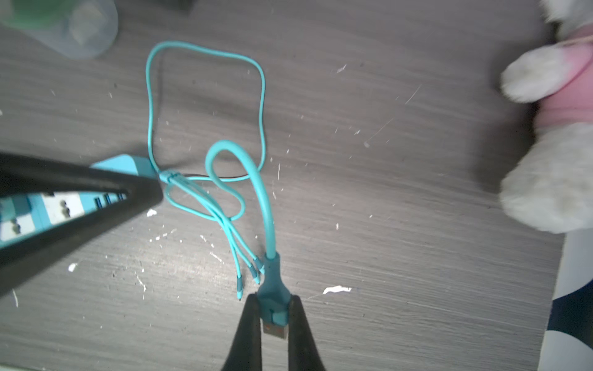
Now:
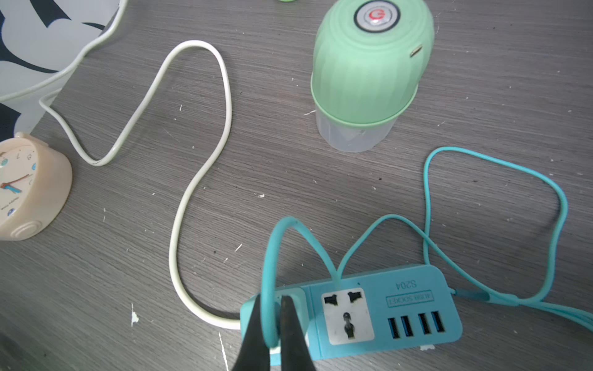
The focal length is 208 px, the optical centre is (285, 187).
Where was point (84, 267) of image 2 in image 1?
out of view
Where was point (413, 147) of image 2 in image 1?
[144, 50]
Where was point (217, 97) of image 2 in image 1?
out of view
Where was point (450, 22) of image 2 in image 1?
out of view
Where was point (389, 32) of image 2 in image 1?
out of view
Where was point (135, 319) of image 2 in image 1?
out of view
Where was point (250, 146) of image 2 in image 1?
out of view
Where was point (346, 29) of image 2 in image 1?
out of view
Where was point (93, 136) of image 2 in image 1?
out of view
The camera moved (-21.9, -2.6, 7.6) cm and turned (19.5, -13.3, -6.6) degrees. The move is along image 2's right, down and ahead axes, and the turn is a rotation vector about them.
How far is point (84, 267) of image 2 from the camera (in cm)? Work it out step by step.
In image 1: out of view, so can't triangulate
Depth ≈ 24.3 cm
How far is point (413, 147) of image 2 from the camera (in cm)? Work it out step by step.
In image 1: (144, 50)
Lens distortion: small, but non-square pixels can throw off triangulation
Depth ≈ 22.0 cm
